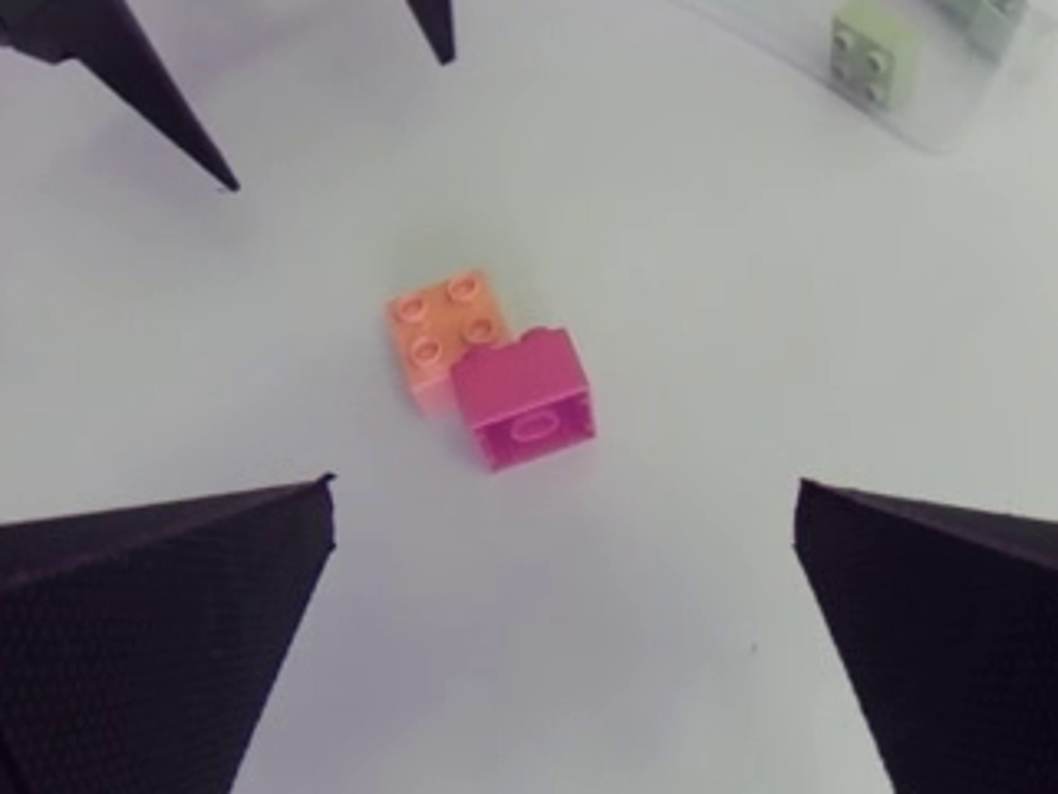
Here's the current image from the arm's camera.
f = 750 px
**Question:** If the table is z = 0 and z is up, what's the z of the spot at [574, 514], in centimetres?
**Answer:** Its height is 0.0 cm.

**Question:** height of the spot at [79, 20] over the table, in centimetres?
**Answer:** It's 11.5 cm up.

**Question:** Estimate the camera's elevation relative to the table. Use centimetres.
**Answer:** It's 19.3 cm up.

